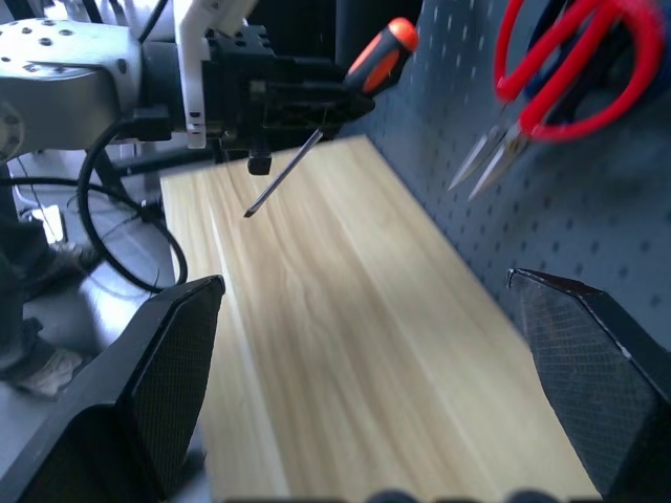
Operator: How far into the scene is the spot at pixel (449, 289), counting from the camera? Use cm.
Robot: approximately 43.5 centimetres
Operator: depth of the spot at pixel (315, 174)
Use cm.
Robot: approximately 57.2 centimetres
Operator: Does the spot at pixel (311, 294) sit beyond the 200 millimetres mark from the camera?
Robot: yep
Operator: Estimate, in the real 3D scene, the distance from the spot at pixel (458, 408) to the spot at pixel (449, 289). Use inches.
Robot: approximately 5.0 inches
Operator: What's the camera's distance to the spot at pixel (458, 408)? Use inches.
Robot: approximately 13.8 inches
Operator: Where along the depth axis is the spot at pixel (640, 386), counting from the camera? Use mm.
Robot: approximately 62 millimetres
